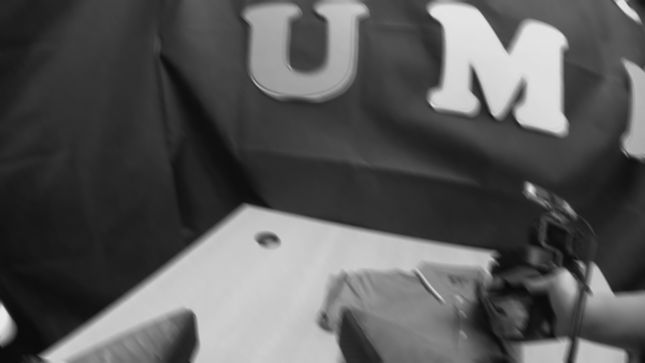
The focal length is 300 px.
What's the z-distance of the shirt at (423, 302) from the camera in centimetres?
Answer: ~46.0 centimeters
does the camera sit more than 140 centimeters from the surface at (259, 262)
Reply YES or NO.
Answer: NO
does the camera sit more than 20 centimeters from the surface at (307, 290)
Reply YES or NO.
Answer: YES
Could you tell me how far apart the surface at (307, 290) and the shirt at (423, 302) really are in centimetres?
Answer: ~21.0 centimeters
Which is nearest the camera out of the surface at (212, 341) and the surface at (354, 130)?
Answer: The surface at (212, 341)
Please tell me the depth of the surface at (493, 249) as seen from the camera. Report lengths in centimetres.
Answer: ~63.6 centimeters
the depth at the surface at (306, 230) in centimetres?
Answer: ~67.8 centimeters
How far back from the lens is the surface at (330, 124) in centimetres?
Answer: ~65.6 centimeters
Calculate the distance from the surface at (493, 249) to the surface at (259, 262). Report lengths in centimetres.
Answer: ~56.6 centimeters
